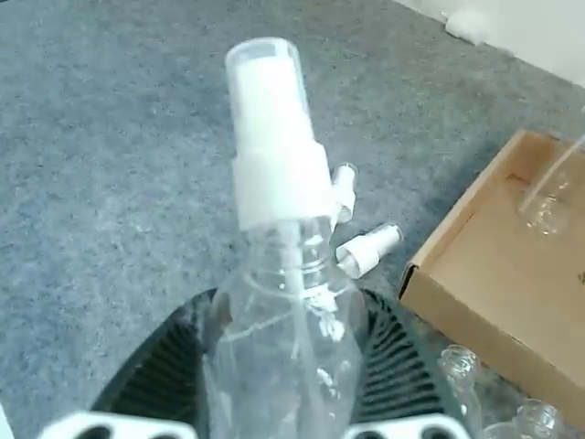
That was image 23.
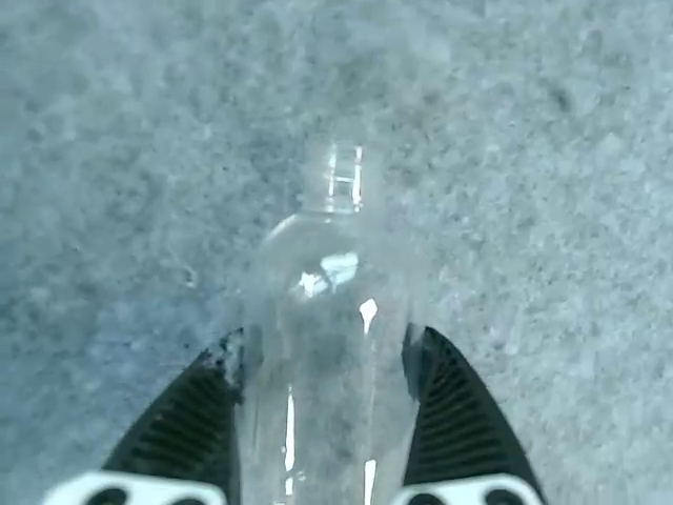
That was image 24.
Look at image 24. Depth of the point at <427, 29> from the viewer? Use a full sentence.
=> Seen from the camera, the point at <427, 29> lies at a depth of 13.9 centimetres.
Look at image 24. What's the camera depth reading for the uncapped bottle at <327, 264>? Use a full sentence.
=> The z-distance from the camera to the uncapped bottle at <327, 264> is 12.9 centimetres.
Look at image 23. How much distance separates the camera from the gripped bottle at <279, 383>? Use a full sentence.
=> The distance from the camera to the gripped bottle at <279, 383> comes out to 9.9 centimetres.
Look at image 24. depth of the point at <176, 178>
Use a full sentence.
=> The distance from the camera to the point at <176, 178> is 12.8 centimetres.
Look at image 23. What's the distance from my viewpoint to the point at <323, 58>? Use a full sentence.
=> Judging by eye, the point at <323, 58> is 41.5 centimetres from the camera.
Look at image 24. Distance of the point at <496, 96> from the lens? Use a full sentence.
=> The point at <496, 96> appears at a camera distance of 14.3 centimetres.
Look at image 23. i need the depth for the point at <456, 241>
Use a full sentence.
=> Looking through the camera, the point at <456, 241> is about 27.8 centimetres away.
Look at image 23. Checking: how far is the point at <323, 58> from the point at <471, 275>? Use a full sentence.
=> Measured point to point, the point at <323, 58> and the point at <471, 275> are 26.5 centimetres apart.
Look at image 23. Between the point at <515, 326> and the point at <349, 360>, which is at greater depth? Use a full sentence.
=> Given the point at <515, 326> and the point at <349, 360>, the farther one from the lens is the point at <515, 326>.
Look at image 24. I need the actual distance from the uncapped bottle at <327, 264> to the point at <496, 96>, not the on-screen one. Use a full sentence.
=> The uncapped bottle at <327, 264> and the point at <496, 96> are 7.3 centimetres apart.
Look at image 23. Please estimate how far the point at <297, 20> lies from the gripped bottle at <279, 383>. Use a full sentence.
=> distance from the point at <297, 20> to the gripped bottle at <279, 383> is roughly 44.6 centimetres
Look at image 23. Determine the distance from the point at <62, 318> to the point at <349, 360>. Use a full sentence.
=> The 3D distance between the point at <62, 318> and the point at <349, 360> comes to 21.0 centimetres.
